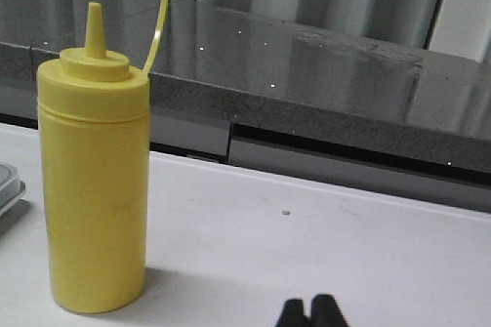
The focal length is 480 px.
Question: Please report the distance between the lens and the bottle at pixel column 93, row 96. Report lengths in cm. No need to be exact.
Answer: Around 27 cm.

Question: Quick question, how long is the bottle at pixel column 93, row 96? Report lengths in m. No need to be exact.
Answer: Estimated 0.20 m.

